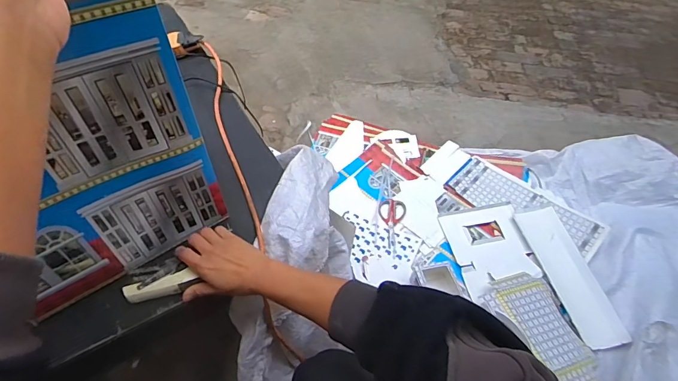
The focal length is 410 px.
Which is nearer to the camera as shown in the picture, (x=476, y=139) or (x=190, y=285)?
(x=190, y=285)

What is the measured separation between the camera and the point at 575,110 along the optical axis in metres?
1.489

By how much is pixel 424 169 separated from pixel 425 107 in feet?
1.080

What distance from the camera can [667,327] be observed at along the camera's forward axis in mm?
914

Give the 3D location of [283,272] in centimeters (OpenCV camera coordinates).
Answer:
(-7.2, 10.7, 53.2)

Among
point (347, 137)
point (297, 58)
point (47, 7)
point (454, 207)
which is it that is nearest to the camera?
point (47, 7)

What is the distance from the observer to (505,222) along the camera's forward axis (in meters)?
1.178

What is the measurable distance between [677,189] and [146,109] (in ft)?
4.313

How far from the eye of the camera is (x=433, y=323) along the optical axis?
37.1 centimetres

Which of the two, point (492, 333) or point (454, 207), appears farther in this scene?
point (454, 207)

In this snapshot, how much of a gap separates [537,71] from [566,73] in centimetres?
10.9

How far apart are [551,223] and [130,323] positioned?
1.061 m

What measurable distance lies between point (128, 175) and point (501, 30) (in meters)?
1.990

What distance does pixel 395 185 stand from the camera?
4.223 ft

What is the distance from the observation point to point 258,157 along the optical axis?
29.97 inches

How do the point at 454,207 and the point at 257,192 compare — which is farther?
the point at 454,207

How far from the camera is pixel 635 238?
1.089 meters

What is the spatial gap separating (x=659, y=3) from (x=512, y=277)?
6.765ft

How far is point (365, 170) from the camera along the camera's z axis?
1322mm

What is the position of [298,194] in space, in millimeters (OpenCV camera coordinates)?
(-66, 7, 672)

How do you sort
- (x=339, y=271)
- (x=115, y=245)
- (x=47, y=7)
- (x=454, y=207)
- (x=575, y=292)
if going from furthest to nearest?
(x=454, y=207)
(x=575, y=292)
(x=339, y=271)
(x=115, y=245)
(x=47, y=7)

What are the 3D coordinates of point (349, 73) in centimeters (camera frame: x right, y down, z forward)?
(4.3, -47.3, 166.0)

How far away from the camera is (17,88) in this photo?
222 mm
